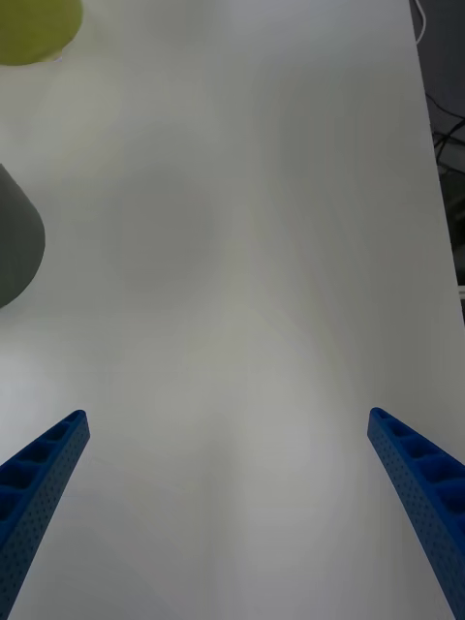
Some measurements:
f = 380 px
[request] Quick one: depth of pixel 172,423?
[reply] 35.9 centimeters.
